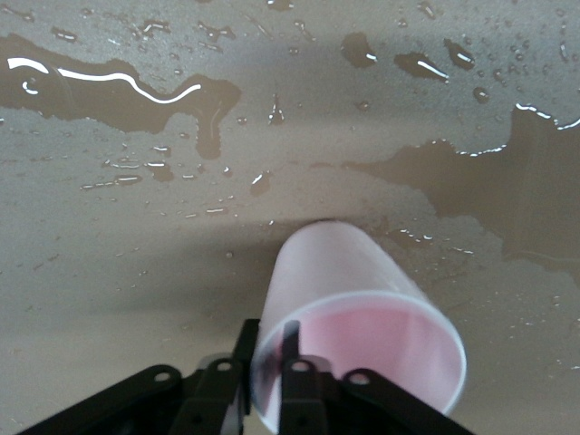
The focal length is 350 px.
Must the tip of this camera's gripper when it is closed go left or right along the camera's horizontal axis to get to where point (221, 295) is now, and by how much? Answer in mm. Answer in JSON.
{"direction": "left", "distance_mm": 32}

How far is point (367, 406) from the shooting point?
0.100 m

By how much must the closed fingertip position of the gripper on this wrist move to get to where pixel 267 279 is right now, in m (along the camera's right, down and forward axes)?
(-0.004, -0.029, 0.039)

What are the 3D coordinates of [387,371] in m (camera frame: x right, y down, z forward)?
(0.045, 0.071, 0.166)

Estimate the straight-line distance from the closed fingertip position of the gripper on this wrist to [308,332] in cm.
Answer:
3.5

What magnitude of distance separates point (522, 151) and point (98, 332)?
0.857 ft

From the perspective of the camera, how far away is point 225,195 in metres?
0.182

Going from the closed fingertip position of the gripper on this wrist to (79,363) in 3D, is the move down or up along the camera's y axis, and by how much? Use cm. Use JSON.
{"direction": "down", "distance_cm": 2.9}

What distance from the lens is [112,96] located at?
16.1 cm

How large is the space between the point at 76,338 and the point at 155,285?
0.066m

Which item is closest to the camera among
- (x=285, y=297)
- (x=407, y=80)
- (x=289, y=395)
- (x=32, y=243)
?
(x=289, y=395)

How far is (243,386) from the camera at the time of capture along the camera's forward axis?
0.120 meters

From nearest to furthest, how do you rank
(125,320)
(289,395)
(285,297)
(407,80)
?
(289,395) → (285,297) → (407,80) → (125,320)

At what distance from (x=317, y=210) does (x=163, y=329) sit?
0.120 meters

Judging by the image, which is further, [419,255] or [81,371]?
[81,371]

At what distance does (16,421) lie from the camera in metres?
0.239

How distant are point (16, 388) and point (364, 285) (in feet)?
0.803

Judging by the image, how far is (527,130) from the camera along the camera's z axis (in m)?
0.175

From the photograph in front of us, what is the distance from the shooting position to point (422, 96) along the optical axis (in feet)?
0.547

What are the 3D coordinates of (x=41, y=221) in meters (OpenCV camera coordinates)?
(-0.133, 0.000, 0.184)

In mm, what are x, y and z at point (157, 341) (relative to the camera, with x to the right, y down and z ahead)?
(-85, 75, 218)

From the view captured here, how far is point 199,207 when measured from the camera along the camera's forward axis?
18.4cm

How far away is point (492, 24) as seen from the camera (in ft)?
0.511

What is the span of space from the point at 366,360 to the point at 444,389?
0.045 meters

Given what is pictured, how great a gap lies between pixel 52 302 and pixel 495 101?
0.865ft

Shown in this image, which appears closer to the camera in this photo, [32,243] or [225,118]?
[225,118]
